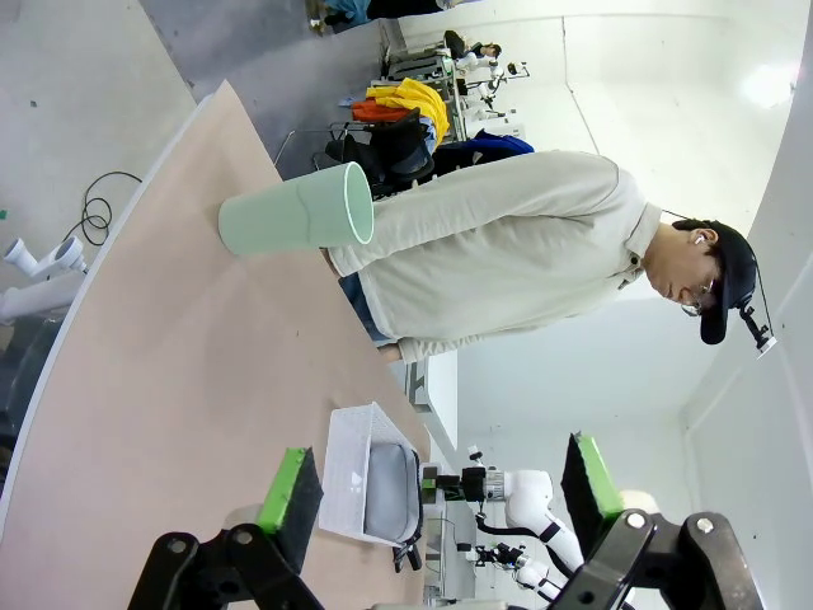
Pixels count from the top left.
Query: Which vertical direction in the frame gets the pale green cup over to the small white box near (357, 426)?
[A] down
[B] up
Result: A
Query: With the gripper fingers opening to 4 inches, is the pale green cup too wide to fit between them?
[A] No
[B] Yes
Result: A
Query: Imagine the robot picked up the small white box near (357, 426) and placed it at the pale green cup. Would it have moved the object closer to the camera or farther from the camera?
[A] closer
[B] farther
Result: A
